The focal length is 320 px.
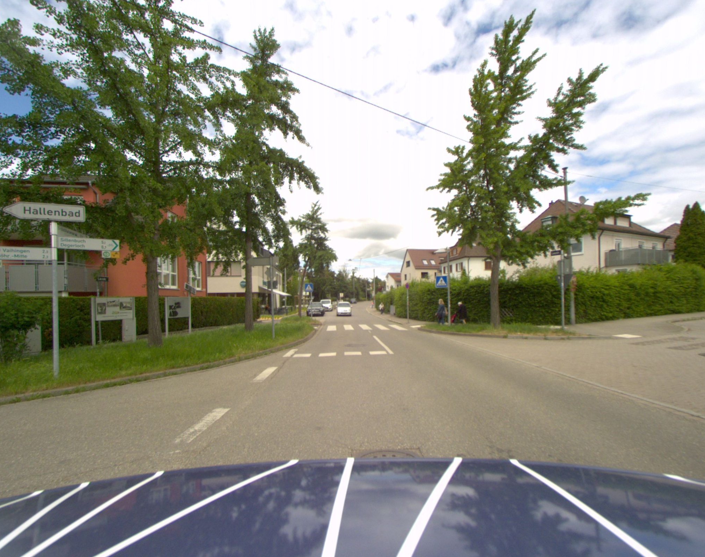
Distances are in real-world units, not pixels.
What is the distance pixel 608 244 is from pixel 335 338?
27.9 metres

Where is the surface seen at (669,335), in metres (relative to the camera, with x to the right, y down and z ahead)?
(13.31, 2.41, 13.27)

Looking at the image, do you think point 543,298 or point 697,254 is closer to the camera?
point 543,298

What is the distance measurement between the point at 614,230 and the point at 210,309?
109 feet

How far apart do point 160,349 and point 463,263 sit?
44.8 meters

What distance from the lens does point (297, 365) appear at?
844 centimetres

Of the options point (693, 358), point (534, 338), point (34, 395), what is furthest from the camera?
point (534, 338)

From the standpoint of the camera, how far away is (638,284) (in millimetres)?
19156

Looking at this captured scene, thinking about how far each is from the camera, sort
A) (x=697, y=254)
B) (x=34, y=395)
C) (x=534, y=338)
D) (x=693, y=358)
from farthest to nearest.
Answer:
(x=697, y=254) → (x=534, y=338) → (x=693, y=358) → (x=34, y=395)

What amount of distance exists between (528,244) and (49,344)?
19213 mm

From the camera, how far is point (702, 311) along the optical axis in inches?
906

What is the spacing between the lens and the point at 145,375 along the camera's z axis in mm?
6778

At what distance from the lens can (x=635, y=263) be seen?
2648 cm

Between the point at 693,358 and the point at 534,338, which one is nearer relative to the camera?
the point at 693,358

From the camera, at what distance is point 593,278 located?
57.3 feet

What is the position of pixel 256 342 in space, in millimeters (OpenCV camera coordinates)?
(-3448, 2318, 11270)

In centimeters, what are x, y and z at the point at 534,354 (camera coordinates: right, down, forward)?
(553, 234, 957)

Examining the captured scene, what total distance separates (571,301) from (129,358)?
19205 millimetres

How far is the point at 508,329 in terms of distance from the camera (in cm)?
1401

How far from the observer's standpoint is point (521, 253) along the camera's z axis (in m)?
14.0

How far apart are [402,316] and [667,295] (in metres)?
18.4

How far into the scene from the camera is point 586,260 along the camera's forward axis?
94.1 ft

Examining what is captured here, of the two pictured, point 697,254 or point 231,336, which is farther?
point 697,254
